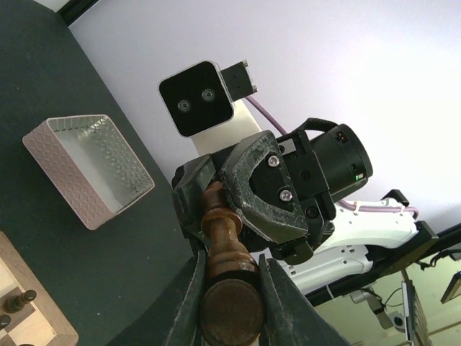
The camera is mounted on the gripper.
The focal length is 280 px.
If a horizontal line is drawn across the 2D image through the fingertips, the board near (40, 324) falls below it.
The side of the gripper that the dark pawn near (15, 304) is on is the left.
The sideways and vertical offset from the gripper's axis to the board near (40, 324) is 192 mm left and 182 mm down.
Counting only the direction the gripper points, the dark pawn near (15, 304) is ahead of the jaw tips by 105 mm.
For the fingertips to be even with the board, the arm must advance 111 mm.
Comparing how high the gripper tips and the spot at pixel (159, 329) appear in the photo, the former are higher.
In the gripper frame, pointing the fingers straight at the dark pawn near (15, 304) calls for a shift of 201 mm left and 147 mm down.
